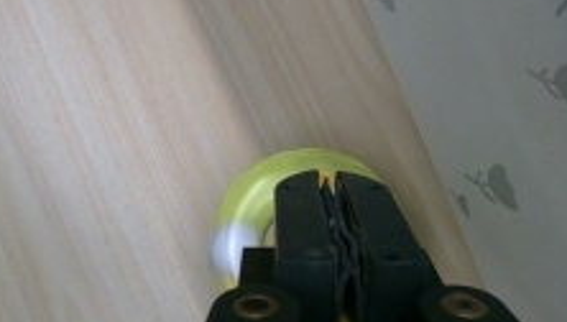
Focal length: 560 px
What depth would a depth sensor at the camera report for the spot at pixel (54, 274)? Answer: about 28.7 centimetres
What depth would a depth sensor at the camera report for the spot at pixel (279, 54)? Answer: about 29.4 centimetres
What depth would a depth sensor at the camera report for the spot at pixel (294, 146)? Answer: about 28.9 centimetres
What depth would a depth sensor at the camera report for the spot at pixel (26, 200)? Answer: about 29.0 centimetres
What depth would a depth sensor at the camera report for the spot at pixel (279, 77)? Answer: about 29.3 centimetres
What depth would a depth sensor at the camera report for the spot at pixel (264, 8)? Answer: about 29.6 centimetres
